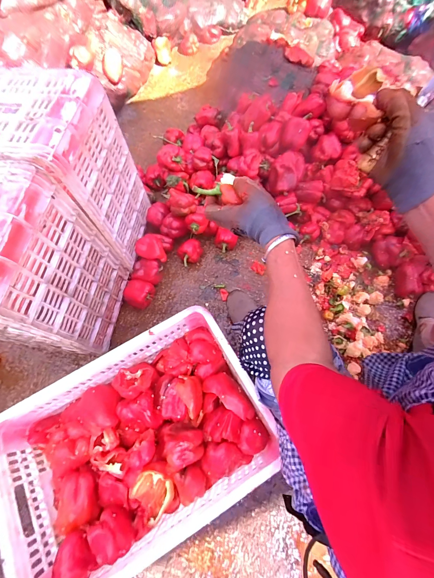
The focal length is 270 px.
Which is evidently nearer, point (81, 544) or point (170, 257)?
point (81, 544)

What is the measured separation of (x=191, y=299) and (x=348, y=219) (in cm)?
62.8

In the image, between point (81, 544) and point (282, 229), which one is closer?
point (282, 229)

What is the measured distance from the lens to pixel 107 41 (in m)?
1.253

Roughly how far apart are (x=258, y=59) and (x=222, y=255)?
822 mm

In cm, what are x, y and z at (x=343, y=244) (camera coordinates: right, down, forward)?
(45.0, -15.9, 95.7)

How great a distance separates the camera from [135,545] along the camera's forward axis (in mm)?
521

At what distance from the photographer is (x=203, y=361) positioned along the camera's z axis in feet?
2.108

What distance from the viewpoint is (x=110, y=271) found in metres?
0.821

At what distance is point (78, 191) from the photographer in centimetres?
60.9

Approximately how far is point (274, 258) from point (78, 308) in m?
0.545

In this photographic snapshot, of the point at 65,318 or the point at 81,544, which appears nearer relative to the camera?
the point at 81,544

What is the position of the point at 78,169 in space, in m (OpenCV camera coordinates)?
(-0.313, -0.269, 0.608)

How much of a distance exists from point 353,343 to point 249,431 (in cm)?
43.3

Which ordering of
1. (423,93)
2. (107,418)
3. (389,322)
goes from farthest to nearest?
1. (389,322)
2. (107,418)
3. (423,93)

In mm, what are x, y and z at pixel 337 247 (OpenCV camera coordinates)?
(429, -147, 958)

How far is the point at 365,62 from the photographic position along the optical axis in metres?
1.164

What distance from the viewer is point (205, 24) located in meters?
1.496

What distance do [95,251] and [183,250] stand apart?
11.99 inches

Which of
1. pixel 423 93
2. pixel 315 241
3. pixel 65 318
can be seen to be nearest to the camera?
pixel 423 93

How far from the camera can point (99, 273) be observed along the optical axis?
0.759 m

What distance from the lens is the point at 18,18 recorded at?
41.23 inches

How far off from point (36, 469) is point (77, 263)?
47.3 centimetres
